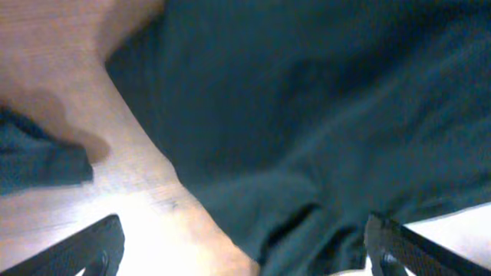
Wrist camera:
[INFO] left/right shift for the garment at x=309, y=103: Right by 6cm
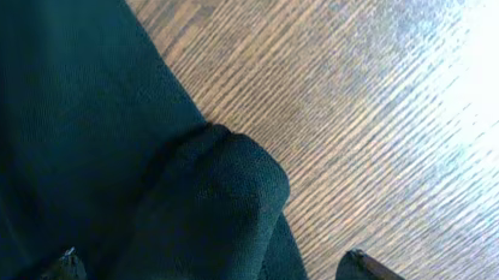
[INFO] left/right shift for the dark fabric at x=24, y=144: Left by 8cm
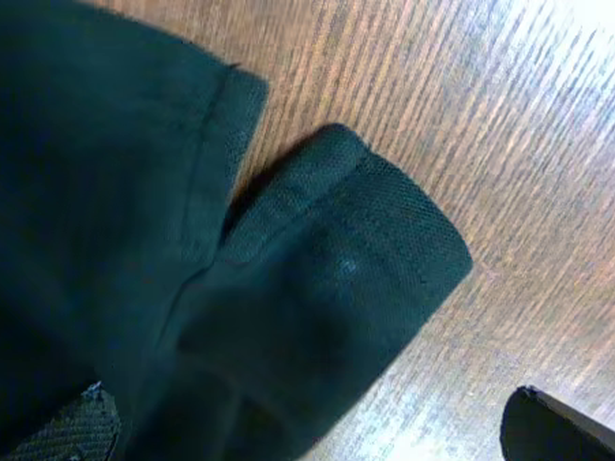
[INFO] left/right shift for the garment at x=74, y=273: Left by 6cm
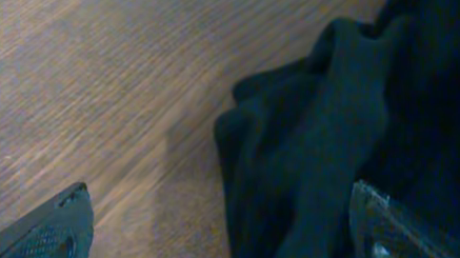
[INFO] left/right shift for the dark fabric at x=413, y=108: Right by 8cm
